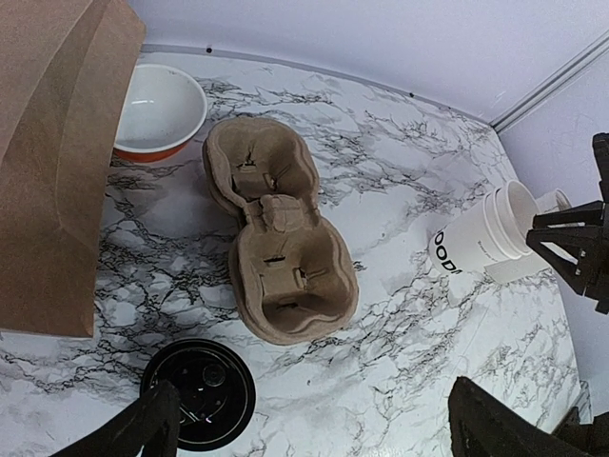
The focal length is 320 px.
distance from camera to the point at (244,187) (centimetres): 31.2
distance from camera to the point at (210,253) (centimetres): 29.1
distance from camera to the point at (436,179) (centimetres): 49.6
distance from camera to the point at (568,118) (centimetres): 58.7
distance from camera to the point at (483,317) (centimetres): 42.4
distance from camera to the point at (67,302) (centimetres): 15.1
